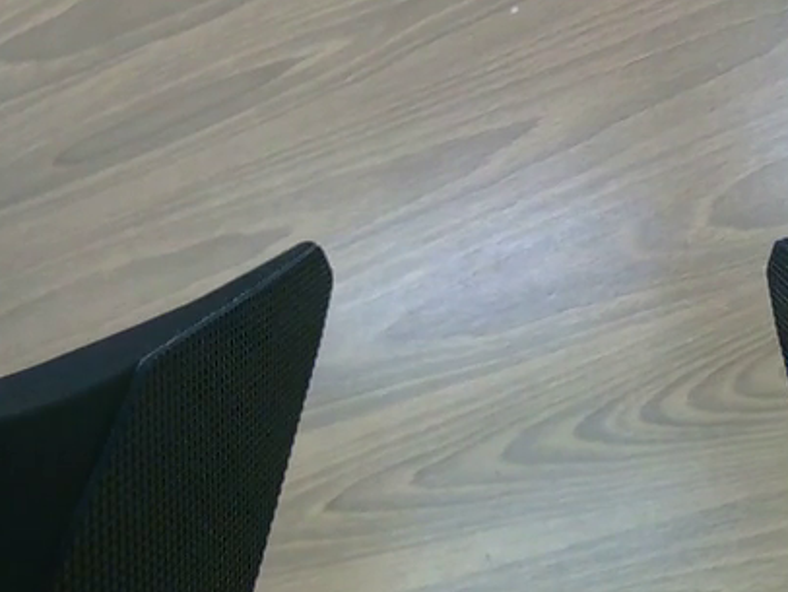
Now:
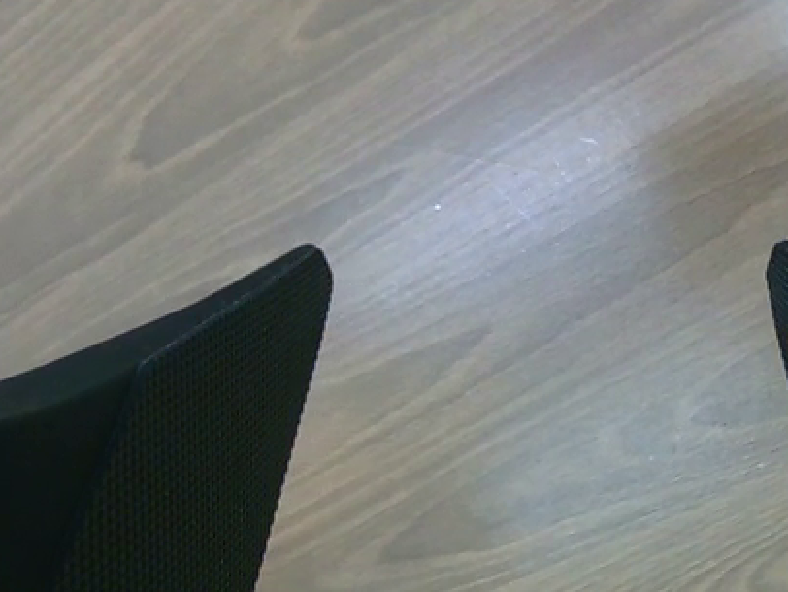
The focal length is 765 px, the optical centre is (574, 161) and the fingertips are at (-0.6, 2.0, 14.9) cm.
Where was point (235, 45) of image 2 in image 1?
out of view
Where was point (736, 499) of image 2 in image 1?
[738, 298]
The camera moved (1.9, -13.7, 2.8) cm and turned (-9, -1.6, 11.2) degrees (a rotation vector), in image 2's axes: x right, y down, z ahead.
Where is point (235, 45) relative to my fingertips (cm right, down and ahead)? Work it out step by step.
Match in image 1: out of view, so can't triangulate
Depth by eye ≈ 32.9 cm
Right of the camera = (x - centre x) * depth / focal length = (235 - 574) * 32.9 / 765 = -14.6 cm
Down from the camera = (y - centre y) * depth / focal length = (45 - 161) * 32.9 / 765 = -5.0 cm
From the fingertips = (right, down, depth) - fingertips = (-14.6, -5.0, 32.9) - (-0.6, 2.0, 14.9) = (-14.0, -7.0, 18.0) cm
Would closing now pinch that exact spot? no
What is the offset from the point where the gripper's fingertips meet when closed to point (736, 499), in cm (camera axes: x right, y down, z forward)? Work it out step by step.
Match in image 1: (738, 298)
Lens distortion: small
Without the rotation = (738, 298) rotated by (9, 1.6, -11.2) degrees = (770, 141)
Parallax in y = 141 - 499 = -358 px
Pixels from centre = 141 - 161 = -20 px
Depth = (focal length * move down - pixels from centre * move ahead) / parallax = (765 * (-13.7) - (-20) * 2.8) / (-358) = (-10480.5 - (-56)) / (-358) = -10424.5 / (-358) = 29.1 cm
Right of the camera = (x - centre x) * depth / focal length = (736 - 574) * 29.1 / 765 = 6.2 cm
Down from the camera = (y - centre y) * depth / focal length = (499 - 161) * 29.1 / 765 = 12.9 cm
From the fingertips = (right, down, depth) - fingertips = (6.2, 12.9, 29.1) - (-0.6, 2.0, 14.9) = (6.8, 10.9, 14.2) cm
Would closing now pinch that exact spot? no
